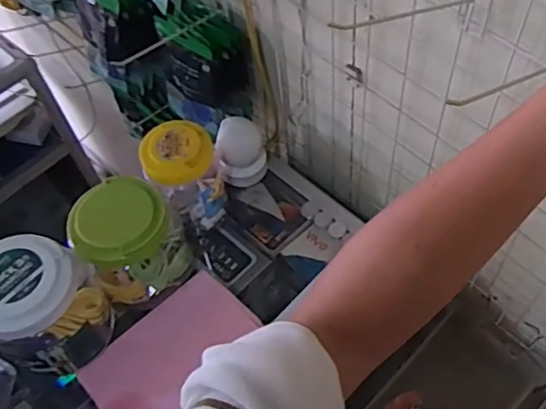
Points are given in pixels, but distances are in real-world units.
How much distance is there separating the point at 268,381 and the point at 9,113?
4.786 ft

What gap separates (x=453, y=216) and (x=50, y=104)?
1.466 metres

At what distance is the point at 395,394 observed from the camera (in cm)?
93.7

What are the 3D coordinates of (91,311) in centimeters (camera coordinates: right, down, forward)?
(-22.7, 13.5, 75.7)

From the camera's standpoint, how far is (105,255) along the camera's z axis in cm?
72.3

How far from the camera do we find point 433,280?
0.986ft

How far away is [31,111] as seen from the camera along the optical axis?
61.85 inches

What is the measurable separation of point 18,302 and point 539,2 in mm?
596

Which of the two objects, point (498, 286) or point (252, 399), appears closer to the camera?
point (252, 399)

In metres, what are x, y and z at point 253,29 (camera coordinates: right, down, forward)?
(-0.026, -0.252, 0.861)

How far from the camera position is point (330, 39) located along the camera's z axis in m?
0.739

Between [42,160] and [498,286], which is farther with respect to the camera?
[42,160]

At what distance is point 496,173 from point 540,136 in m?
0.025

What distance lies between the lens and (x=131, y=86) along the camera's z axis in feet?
3.230

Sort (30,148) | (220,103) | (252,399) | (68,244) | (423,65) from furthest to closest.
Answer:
(30,148) → (220,103) → (68,244) → (423,65) → (252,399)

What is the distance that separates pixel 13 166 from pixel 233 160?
923 millimetres

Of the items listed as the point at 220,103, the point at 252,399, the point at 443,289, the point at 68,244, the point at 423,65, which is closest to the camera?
the point at 252,399

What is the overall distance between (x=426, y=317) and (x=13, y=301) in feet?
1.635

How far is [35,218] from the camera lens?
179.0 centimetres

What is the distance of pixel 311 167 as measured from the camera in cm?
99.7

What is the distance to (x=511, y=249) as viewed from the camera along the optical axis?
74.6 centimetres

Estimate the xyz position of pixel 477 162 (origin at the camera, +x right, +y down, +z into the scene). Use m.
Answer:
(0.099, -0.020, 0.278)
